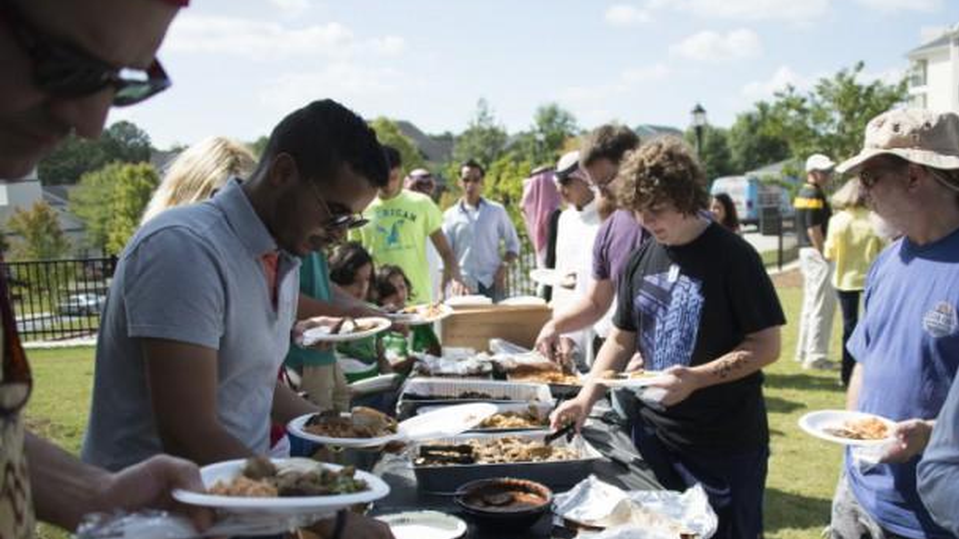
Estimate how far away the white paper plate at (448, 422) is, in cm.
246.3
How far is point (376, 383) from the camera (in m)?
4.36
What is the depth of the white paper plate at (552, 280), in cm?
520.7
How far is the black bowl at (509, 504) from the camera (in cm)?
227.7
